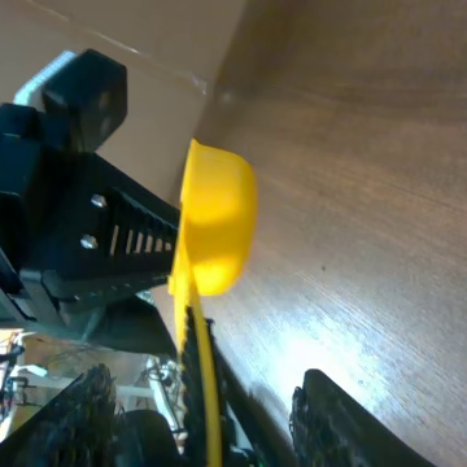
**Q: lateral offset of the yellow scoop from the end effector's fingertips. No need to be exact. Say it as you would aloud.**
Right three millimetres

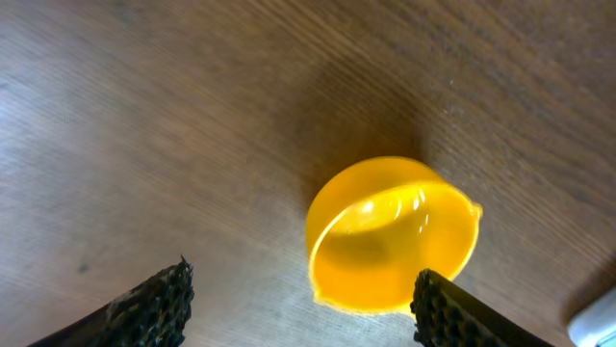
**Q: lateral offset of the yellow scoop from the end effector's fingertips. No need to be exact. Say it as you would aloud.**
Right thirty-nine millimetres

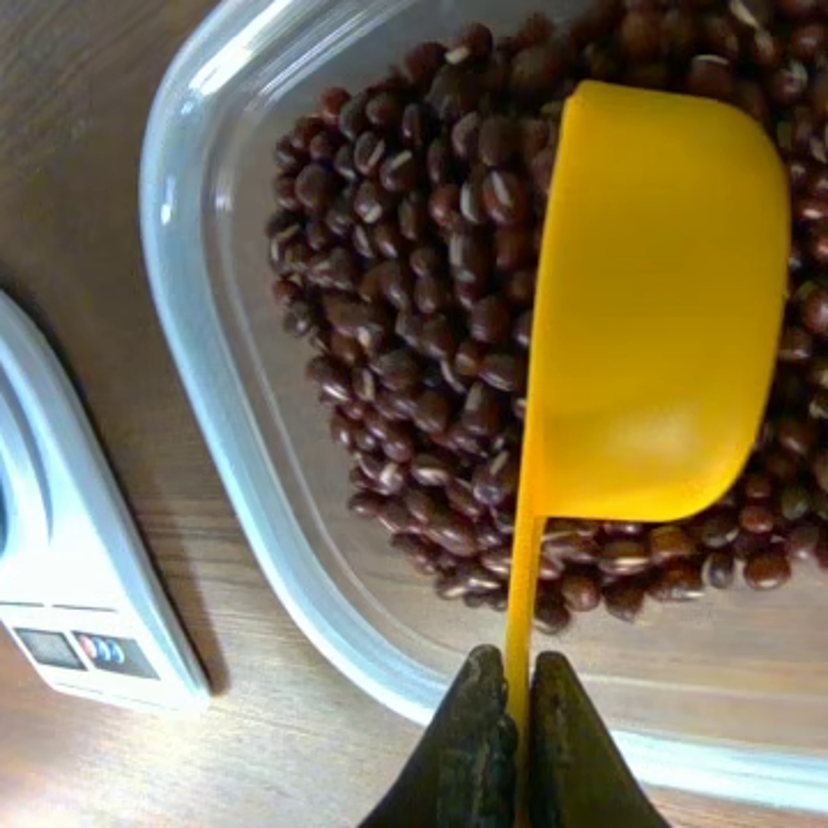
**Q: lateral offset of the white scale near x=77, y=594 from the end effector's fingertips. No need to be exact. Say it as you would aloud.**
Left one hundred ninety-eight millimetres

